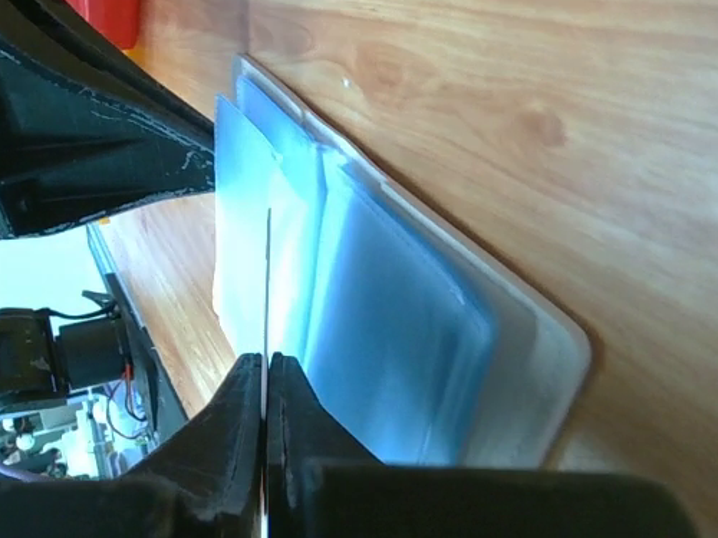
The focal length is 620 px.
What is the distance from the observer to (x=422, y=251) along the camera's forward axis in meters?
0.128

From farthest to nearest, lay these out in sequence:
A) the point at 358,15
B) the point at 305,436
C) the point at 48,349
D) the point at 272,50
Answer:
the point at 48,349
the point at 272,50
the point at 358,15
the point at 305,436

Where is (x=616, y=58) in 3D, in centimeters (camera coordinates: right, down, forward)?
(3.4, -2.9, 9.1)

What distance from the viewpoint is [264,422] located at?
0.097 m

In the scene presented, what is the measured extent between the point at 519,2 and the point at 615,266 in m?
0.044

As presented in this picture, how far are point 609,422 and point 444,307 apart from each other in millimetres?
36

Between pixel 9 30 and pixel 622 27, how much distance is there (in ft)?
0.469

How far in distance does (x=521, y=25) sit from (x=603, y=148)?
0.082ft

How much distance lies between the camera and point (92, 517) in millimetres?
30

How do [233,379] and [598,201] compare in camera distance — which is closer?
[598,201]

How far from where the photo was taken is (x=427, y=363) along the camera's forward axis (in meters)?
0.130

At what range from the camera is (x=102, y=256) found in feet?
2.203

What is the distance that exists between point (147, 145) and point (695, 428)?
0.164 meters

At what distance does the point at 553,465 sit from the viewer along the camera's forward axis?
114mm

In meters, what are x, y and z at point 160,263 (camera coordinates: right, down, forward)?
(-0.136, -0.004, 0.407)

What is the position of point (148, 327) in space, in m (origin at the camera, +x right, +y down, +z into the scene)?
(-0.179, 0.050, 0.501)

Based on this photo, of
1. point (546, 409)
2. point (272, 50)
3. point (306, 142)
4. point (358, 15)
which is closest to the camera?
point (546, 409)

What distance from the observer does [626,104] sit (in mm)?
91

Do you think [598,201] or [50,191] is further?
[50,191]

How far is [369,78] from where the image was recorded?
0.144 m

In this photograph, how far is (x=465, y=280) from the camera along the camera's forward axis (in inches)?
4.73

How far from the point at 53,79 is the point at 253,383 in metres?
0.107

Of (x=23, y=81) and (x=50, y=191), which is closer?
(x=23, y=81)
